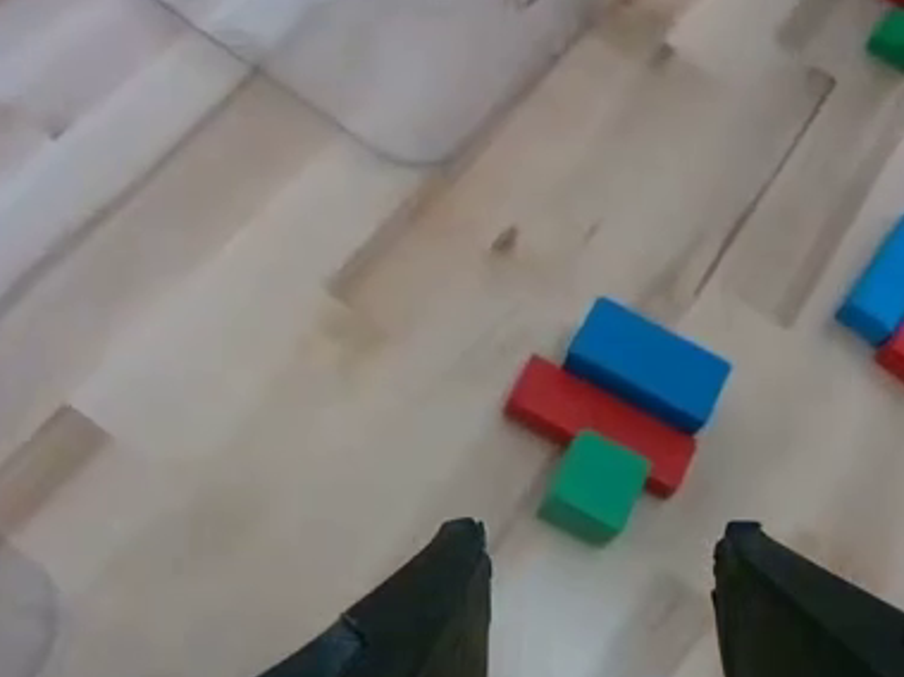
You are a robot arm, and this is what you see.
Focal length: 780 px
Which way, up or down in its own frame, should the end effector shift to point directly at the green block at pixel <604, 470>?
Down.
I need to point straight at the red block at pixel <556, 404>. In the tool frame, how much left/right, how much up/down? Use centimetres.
0.2 cm to the left and 4.2 cm down.
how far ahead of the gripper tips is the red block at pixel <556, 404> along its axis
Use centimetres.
18.9 cm.
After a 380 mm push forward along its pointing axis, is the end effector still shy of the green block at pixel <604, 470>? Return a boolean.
False
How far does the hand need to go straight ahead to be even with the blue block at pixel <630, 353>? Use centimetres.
19.4 cm.
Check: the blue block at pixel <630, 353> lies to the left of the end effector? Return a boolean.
False
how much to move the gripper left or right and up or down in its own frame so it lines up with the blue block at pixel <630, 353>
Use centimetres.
2.7 cm to the right and 2.3 cm down.
